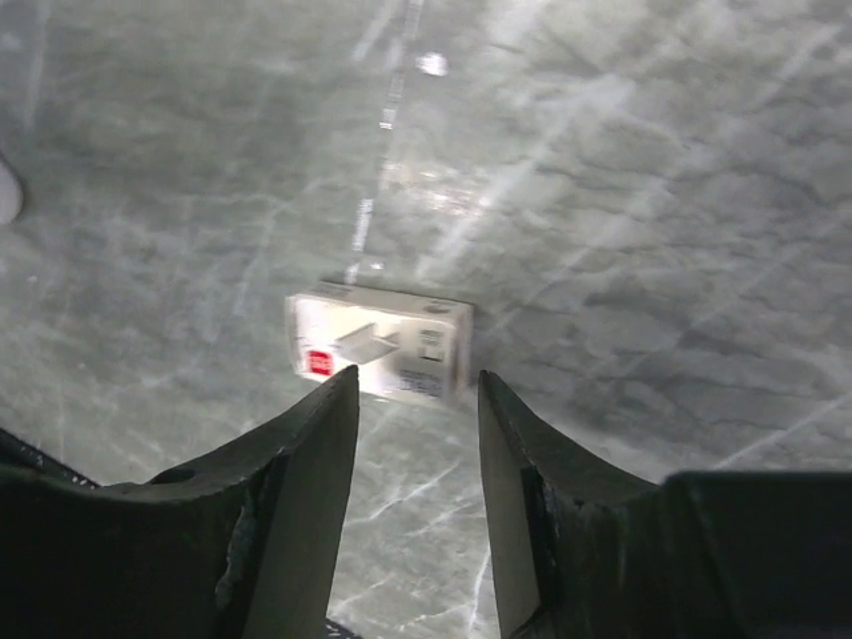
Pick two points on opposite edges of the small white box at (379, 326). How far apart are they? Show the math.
Real span ≈ 3.3 cm
Edge pixels: (370, 391), (384, 291)
Span in the image = √((384 − 370)² + (391 − 291)²) = 101 px
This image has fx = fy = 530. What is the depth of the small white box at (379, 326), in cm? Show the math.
Distance from the camera = focal length × real span / span in the image = 530 × 3.3 / 101 = 17.3 cm
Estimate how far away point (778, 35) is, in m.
0.112
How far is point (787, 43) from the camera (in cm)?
11.2
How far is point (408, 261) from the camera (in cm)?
16.5
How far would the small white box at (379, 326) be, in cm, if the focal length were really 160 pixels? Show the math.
Distance from the camera = focal length × real span / span in the image = 160 × 3.3 / 101 = 5.2 cm
